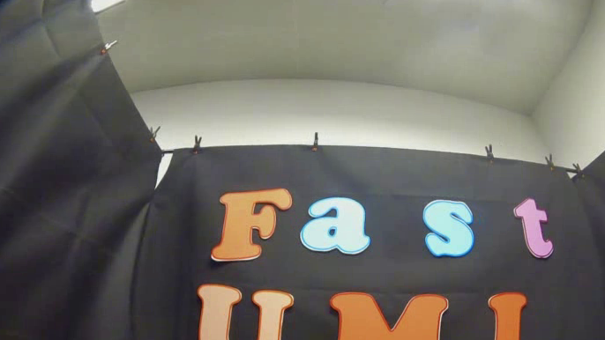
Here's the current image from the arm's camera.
Given point (342, 173) and point (464, 228), the farther one from the lens is point (342, 173).
The Euclidean distance from point (509, 212) to point (501, 44) measures 172 centimetres.
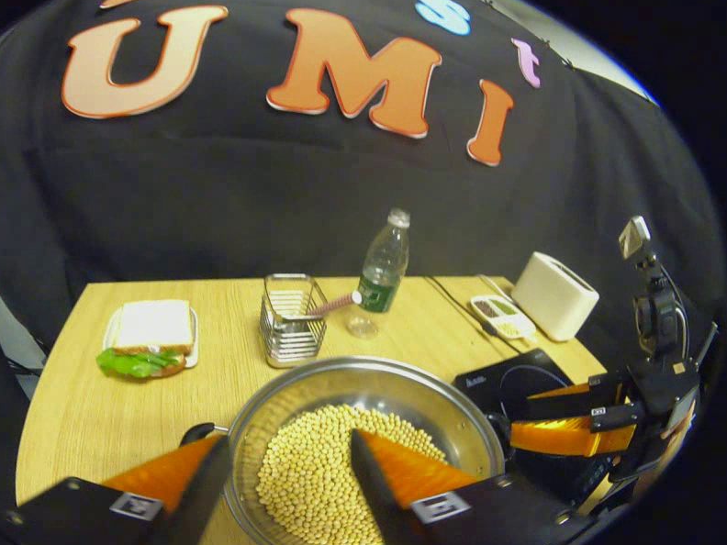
Given point (140, 300) and point (176, 364), the farther one from the lens is point (140, 300).
The Euclidean distance from point (396, 303) to point (176, 364) measures 43 centimetres.
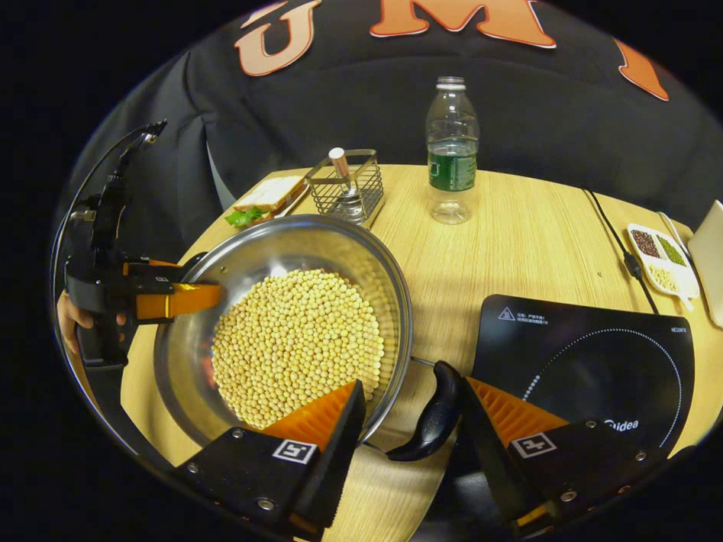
Given point (289, 401) and point (256, 245), the farther one from the lens is point (256, 245).
The Euclidean distance from point (289, 401) to point (256, 245) measures 17 centimetres.
